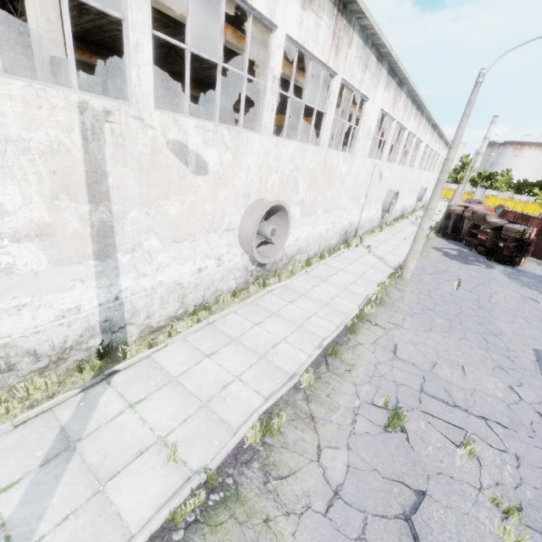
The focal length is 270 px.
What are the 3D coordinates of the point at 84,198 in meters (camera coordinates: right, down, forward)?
(-3.43, -1.33, 4.97)

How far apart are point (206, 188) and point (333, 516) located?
7204 mm

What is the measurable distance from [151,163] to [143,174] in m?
0.29

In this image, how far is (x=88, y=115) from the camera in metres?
4.60

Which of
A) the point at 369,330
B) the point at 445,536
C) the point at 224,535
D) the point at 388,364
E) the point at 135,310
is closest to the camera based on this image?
the point at 224,535

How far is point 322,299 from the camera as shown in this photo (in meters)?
10.6

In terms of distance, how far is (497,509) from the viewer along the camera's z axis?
4.63m

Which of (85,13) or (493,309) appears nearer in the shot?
(493,309)

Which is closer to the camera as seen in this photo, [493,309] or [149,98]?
[149,98]

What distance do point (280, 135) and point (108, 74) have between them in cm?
2284

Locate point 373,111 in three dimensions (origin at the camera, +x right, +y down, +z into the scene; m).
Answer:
(5.50, -8.54, 14.49)

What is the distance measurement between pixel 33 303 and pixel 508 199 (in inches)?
3319

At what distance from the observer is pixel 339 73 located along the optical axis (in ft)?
34.3

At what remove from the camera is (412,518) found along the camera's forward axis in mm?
4238

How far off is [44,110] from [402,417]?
869cm

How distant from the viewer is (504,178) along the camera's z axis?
226 ft

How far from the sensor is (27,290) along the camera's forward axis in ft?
15.6

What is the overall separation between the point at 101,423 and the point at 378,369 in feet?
21.4

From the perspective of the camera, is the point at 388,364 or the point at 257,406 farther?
the point at 388,364

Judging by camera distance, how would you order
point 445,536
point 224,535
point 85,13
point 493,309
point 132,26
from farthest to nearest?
point 85,13, point 493,309, point 132,26, point 445,536, point 224,535

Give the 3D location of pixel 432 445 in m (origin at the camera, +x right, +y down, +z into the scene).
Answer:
(3.28, 3.54, 5.52)

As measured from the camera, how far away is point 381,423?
229 inches

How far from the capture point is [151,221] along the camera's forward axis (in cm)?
621
